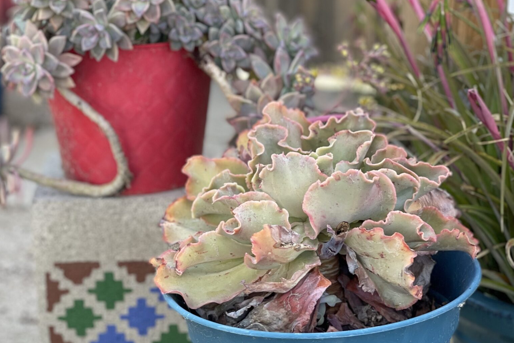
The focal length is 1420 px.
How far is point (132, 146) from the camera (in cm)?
155.5
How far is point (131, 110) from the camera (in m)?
1.532
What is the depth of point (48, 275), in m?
1.605
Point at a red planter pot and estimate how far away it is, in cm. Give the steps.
Location: (137, 117)
Endpoints: (63, 161), (205, 75)
Span in the image = sqrt((205 - 63)^2 + (161 - 75)^2) = 166 px
True span ≈ 18.2 cm
Depth = focal length * true span / span in the image = 1420 * 18.2 / 166 = 155.7 cm
